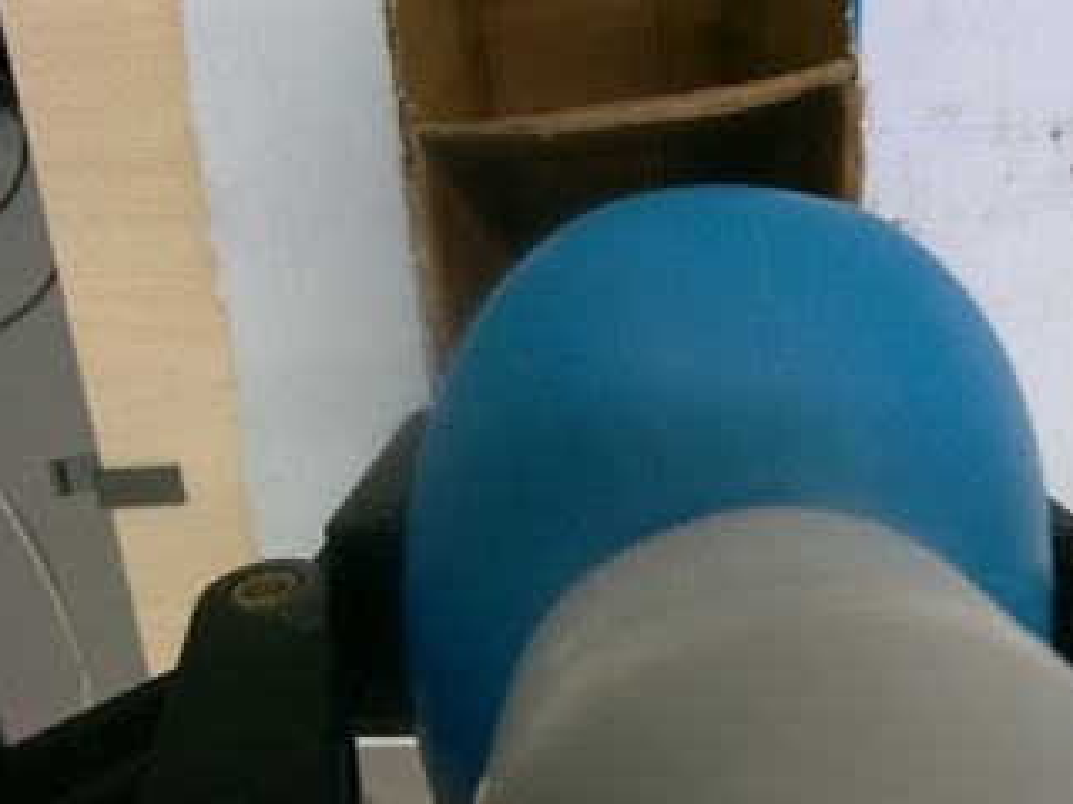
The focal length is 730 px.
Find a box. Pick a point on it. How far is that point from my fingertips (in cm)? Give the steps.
Where the fingertips would meet: at (661, 452), depth ≈ 11.4 cm
Box: at (528, 85), depth ≈ 30.7 cm
Ahead = object depth - fingertip depth = 30.7 - 11.4 = 19.3 cm
Right of the fingertips ≈ -4.0 cm
Down from the fingertips ≈ -14.2 cm
Total distance = sqrt(ahead^2 + right^2 + down^2) = sqrt(19.3^2 + (-4.0)^2 + (-14.2)^2) = 24.3 cm
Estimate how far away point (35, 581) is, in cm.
107.8
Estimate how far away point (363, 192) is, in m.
0.328
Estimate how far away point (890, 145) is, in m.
0.319
